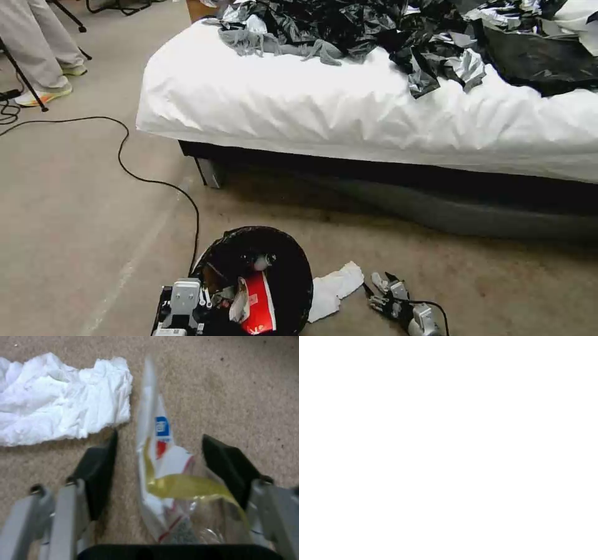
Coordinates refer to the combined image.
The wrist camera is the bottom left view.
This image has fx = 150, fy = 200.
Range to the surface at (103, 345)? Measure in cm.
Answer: Approximately 19.0 centimeters.
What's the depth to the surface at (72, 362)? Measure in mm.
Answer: Roughly 180 millimeters.
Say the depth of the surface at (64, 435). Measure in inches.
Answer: It's 5.3 inches away.
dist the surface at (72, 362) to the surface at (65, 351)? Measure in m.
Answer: Looks like 0.019 meters.
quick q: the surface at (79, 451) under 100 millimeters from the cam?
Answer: no
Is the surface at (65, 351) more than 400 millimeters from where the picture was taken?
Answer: no
